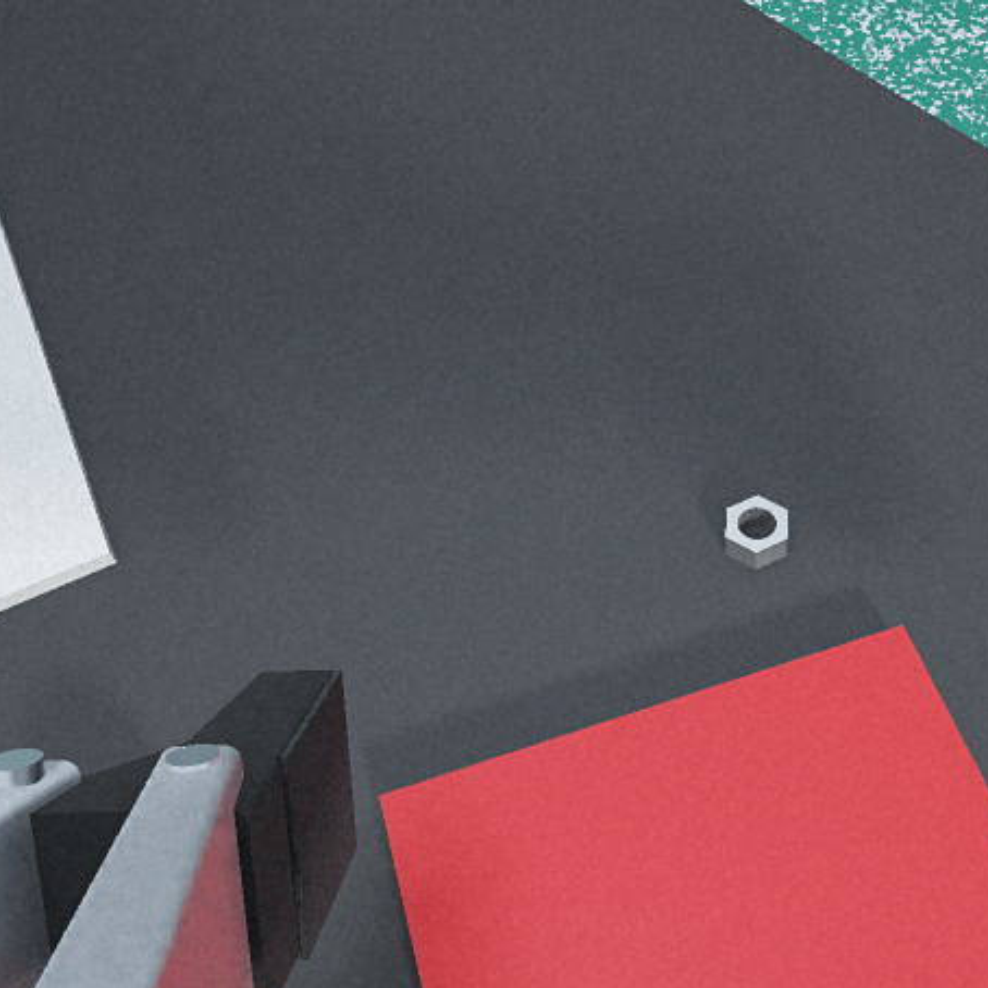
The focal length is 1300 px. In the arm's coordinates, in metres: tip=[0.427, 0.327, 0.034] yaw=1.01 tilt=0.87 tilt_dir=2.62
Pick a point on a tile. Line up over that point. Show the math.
Tile: at (738, 878)
Going straight down, the gripper lands at: (746, 872)
Error right in the picture ≈ -0.001 m
Error up in the picture ≈ -0.002 m
Picture right, in the arm's axes = (cos(yaw), sin(yaw)) = (cos(1.01), sin(1.01)) = (0.532, 0.847)
Picture up, in the arm's axes = (-sin(yaw), cos(yaw)) = (-0.847, 0.532)
Move = error right · picture right + error up · picture up = -0.001 · (0.532, 0.847) + (-0.002) · (-0.847, 0.532) = (0.001, -0.002) m
Goal = tip + move = (0.427, 0.327) + (0.001, -0.002) = (0.428, 0.325) m
Distance to move = √(0.001² + (-0.002)²) = 0.002 m
Lined up already (within 0.02 m)? 0.002 < 0.02, so yes
